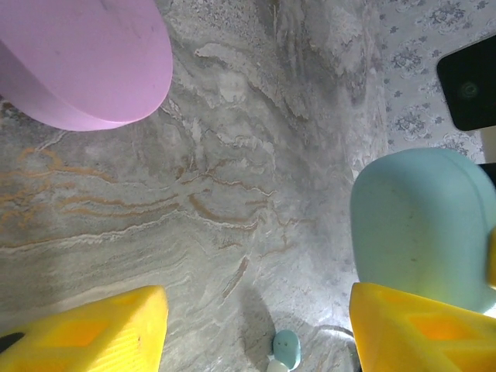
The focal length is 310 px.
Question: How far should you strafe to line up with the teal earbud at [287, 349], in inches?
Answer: right: 0.7 in

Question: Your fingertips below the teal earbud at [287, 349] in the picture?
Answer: no

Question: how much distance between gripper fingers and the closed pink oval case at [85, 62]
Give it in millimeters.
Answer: ~77 mm

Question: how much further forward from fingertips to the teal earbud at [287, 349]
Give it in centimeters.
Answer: ~4.4 cm

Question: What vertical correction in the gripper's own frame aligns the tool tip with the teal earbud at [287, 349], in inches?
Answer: down: 3.2 in

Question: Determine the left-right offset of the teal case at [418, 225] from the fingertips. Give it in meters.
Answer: right: 0.045 m

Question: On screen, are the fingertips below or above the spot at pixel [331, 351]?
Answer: above

